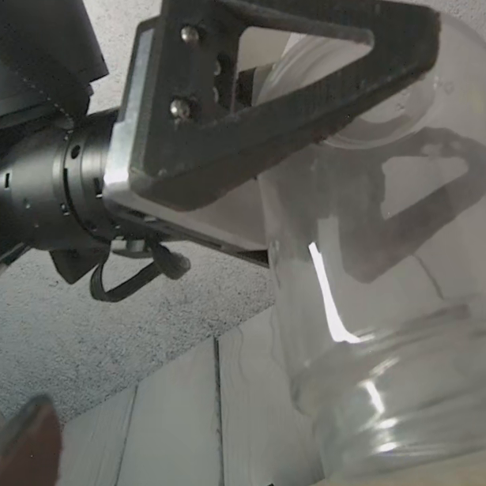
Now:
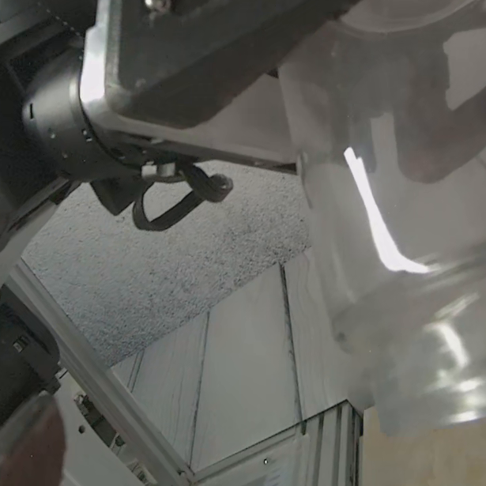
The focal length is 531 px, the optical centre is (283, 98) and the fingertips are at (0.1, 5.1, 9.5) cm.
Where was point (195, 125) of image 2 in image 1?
[191, 209]
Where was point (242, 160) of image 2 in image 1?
[210, 243]
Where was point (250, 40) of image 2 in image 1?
[253, 151]
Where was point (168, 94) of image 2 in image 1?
[181, 183]
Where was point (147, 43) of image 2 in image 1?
[171, 141]
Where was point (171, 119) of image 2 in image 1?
[176, 203]
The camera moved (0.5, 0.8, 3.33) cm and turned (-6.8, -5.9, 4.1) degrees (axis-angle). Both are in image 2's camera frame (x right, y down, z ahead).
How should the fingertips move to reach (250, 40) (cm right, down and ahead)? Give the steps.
Match in image 1: (253, 151)
Lens distortion: small, but non-square pixels can throw off triangulation
Depth by eye: about 9.2 cm
Right of the camera = (x - centre x) * depth / focal length = (250 - 283) * 9.2 / 531 = -0.6 cm
Down from the camera = (y - centre y) * depth / focal length = (40 - 98) * 9.2 / 531 = -1.0 cm
From the fingertips = (right, down, depth) - fingertips = (-0.6, -1.0, 9.2) - (0.1, 5.1, 9.5) = (-0.7, -6.1, -0.3) cm
Would the fingertips close on that exact spot? no
